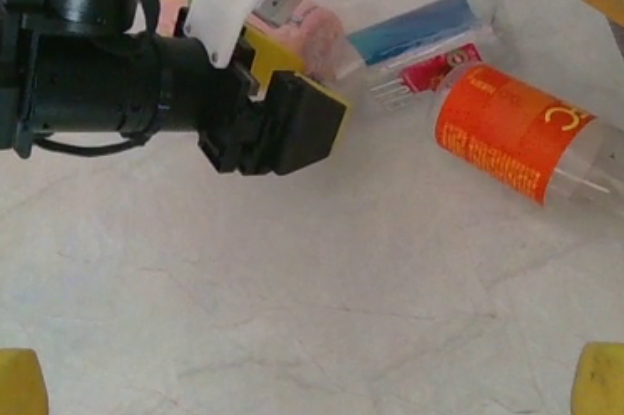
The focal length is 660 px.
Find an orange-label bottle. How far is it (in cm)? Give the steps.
Position in the image: (511, 129)
Edge pixels: (449, 92), (561, 156)
Size in pixels = sqrt((561 - 449)^2 + (156 - 92)^2) = 129 px
True size ≈ 7.3 cm
Distance from the camera = focal length * true size / size in pixels = 660 * 7.3 / 129 = 37.3 cm
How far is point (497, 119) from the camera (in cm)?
36.8
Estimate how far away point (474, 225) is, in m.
0.41
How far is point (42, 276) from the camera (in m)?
0.60
